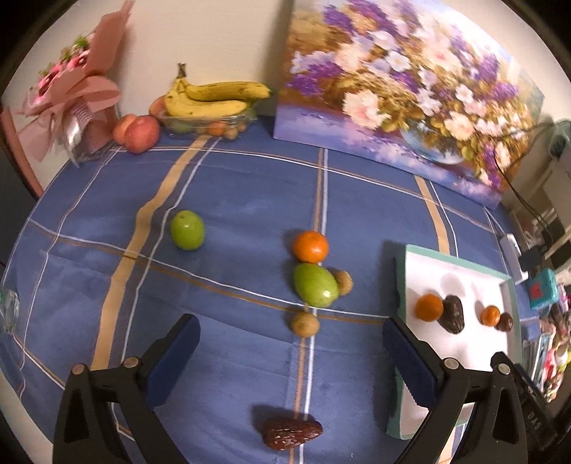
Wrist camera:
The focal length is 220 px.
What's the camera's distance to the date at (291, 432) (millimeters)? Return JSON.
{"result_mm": 139}

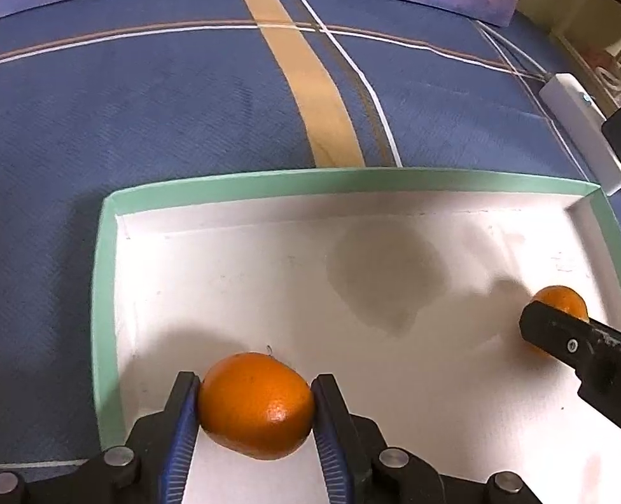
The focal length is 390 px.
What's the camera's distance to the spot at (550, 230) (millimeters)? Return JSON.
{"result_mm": 216}

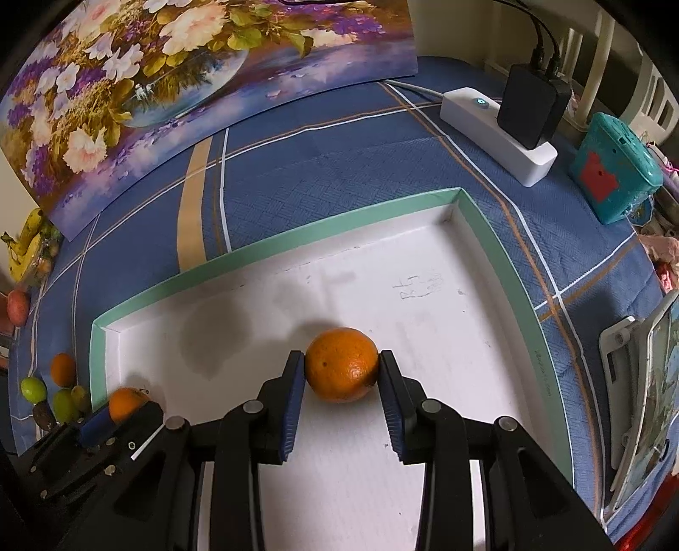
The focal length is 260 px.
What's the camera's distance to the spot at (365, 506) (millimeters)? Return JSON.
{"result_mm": 104}

